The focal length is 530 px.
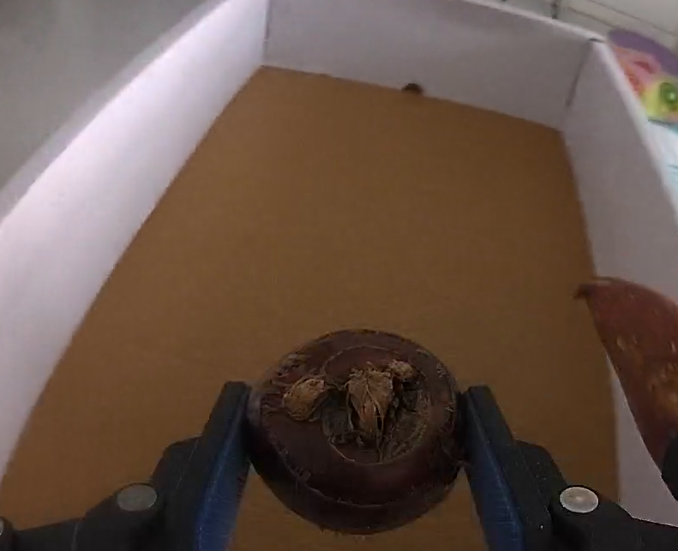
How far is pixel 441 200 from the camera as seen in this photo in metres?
0.346

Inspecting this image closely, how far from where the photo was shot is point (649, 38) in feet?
7.371

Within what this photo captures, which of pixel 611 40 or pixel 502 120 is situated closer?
pixel 502 120

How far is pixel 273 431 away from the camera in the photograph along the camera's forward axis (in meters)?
0.102

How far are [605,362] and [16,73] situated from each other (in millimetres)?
1952

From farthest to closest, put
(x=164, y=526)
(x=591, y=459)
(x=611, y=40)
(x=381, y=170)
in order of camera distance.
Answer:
(x=611, y=40) > (x=381, y=170) > (x=591, y=459) > (x=164, y=526)

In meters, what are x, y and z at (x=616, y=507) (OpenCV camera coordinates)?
(0.045, 0.038, 0.072)

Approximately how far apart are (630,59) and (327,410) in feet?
1.981

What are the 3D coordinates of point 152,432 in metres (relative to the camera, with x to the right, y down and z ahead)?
(-0.083, 0.070, 0.217)

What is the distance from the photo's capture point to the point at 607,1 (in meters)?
2.218

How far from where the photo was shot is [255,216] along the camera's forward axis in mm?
315

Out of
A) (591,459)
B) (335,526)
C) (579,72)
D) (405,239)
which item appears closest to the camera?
(335,526)

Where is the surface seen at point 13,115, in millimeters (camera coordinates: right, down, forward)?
(-1016, -488, 1365)

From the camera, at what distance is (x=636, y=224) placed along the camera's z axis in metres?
0.272

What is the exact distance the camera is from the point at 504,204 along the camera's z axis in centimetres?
35.2

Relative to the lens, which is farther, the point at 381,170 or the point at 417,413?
the point at 381,170

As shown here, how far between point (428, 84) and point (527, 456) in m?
0.395

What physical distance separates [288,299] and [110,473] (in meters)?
0.127

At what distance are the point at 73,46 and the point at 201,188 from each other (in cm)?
178.4

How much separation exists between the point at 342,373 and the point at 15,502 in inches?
7.01

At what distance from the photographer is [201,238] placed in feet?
0.975

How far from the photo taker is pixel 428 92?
0.434 metres
